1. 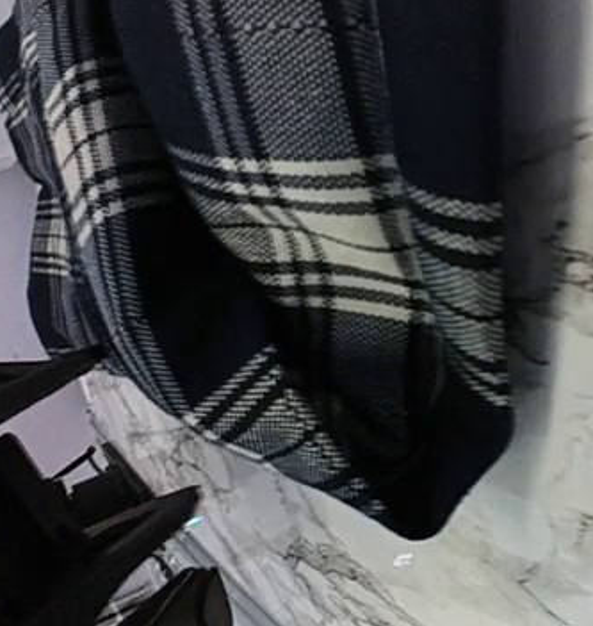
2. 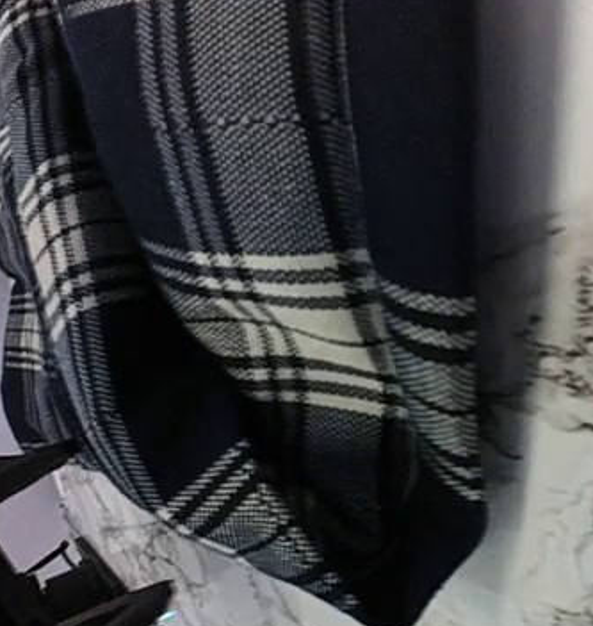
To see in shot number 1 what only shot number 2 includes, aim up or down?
up
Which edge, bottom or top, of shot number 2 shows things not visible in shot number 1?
top
